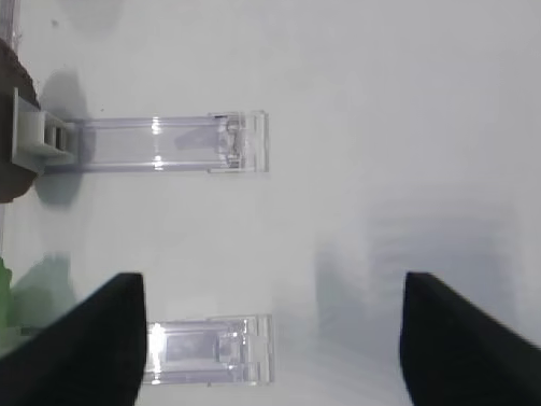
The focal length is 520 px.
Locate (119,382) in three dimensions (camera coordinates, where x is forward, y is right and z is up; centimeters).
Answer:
(10.5, -3.0, -3.5)

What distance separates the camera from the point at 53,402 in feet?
0.247

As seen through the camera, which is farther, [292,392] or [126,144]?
[126,144]

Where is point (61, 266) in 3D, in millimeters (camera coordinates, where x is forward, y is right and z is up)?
(322, -127, -39)

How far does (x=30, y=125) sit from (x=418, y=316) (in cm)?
25.1

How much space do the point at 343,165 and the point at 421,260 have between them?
0.239 feet

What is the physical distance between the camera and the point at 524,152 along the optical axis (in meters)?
0.317

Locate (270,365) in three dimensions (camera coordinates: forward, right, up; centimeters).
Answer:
(30.8, 0.0, -9.5)

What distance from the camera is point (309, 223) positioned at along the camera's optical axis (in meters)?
0.318

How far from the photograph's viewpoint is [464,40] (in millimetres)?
328

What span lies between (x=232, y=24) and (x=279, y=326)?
19.2cm

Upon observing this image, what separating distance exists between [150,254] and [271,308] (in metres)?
0.081

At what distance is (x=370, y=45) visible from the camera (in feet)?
1.084

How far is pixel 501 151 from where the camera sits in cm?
31.8

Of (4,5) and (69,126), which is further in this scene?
(4,5)

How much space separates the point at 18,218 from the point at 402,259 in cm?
23.6

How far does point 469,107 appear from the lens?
322 millimetres

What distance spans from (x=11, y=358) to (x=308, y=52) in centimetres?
28.4

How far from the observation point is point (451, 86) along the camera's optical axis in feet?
1.065

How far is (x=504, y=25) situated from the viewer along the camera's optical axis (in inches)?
12.90
